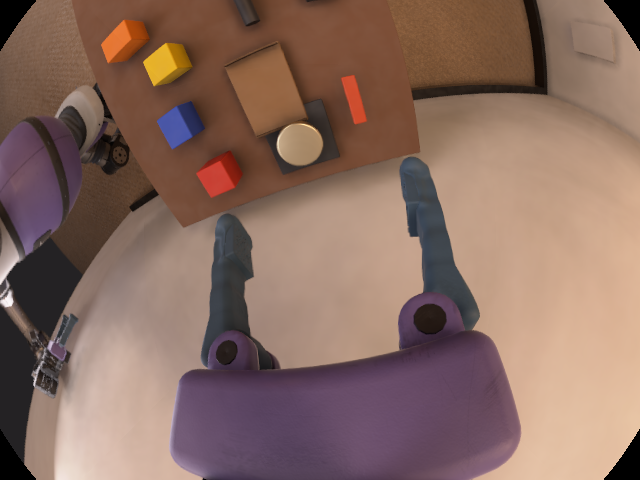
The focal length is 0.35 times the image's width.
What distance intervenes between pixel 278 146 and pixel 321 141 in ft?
0.198

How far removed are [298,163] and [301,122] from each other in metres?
0.061

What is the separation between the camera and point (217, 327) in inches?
2.98

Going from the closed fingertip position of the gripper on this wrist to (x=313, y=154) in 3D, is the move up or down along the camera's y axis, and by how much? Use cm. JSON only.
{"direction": "up", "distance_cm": 9.9}

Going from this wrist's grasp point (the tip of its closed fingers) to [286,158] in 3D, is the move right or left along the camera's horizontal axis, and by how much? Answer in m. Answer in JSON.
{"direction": "left", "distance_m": 0.047}

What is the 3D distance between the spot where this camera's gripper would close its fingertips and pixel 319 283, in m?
0.162

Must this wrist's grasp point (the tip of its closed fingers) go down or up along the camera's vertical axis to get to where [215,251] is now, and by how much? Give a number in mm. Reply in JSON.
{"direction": "down", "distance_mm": 29}

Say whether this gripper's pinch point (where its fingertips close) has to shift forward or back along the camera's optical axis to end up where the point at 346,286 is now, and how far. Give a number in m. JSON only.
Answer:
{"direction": "forward", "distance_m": 0.126}

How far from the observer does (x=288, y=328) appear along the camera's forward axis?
24.1cm

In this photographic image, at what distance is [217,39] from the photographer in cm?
20.5

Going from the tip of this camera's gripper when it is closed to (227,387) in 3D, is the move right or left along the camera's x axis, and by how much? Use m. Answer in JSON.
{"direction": "left", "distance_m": 0.022}

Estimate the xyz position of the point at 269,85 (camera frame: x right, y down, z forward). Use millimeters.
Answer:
(-71, -216, 256)

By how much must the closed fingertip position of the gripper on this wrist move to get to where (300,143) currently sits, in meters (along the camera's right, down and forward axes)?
(-0.026, -0.111, 0.156)

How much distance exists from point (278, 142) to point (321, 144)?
0.197 feet

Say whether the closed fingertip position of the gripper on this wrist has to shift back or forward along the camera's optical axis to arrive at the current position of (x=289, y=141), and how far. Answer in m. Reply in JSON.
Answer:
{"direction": "forward", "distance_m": 0.153}

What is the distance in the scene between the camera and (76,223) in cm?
126.5

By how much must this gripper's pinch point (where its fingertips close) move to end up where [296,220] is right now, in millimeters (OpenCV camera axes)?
(-41, -12, 260)

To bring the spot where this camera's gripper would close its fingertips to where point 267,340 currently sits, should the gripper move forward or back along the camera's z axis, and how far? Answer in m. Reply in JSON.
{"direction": "forward", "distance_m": 0.103}

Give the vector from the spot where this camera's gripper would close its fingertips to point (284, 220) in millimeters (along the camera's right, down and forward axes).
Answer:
(-64, -13, 273)

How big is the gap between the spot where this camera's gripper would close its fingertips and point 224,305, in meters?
0.080
